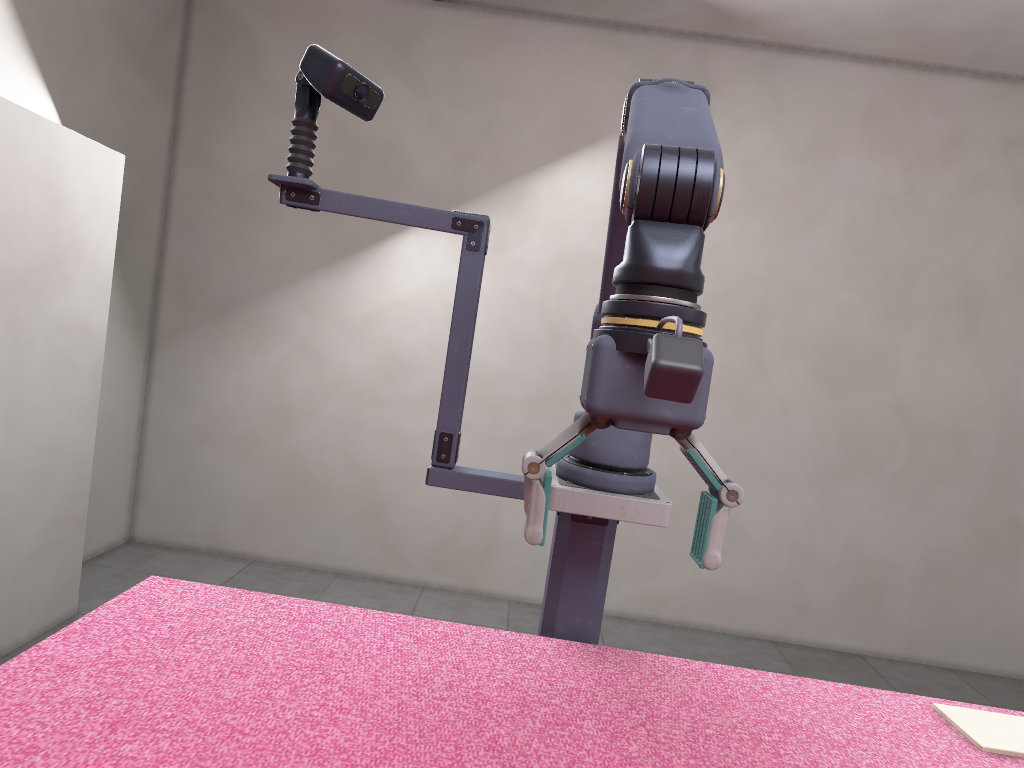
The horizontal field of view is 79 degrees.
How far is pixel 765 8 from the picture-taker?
2413 millimetres

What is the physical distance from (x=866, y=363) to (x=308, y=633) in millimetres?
2691

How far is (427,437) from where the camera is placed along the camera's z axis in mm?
2813

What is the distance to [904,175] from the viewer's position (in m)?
2.685

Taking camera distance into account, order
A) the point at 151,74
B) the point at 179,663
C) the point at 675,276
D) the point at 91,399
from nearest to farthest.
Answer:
the point at 675,276
the point at 179,663
the point at 91,399
the point at 151,74

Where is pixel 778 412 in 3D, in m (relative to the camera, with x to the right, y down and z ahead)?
(1.190, 0.127, 2.758)

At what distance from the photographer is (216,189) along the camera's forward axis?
2780 millimetres

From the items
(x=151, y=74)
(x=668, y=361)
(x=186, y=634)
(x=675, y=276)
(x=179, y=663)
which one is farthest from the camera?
(x=151, y=74)

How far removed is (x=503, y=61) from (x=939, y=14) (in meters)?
1.678

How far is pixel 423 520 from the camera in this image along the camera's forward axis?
283.5cm

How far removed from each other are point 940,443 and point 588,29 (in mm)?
2396

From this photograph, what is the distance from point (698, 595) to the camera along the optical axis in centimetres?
281.5

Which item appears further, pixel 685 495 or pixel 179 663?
pixel 685 495

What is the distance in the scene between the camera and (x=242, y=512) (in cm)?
285.9

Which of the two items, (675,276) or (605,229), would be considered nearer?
(675,276)

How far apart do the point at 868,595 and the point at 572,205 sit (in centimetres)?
220.3

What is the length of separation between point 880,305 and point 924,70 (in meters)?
1.017

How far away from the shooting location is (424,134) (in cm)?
273.8

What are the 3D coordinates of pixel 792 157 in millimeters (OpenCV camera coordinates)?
(1224, -988, 2695)

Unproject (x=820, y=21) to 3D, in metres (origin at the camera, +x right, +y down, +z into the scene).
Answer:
(1.221, -1.435, 2.446)

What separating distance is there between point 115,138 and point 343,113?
2.951 ft

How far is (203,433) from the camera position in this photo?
2.844 m

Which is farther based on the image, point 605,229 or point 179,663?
point 605,229
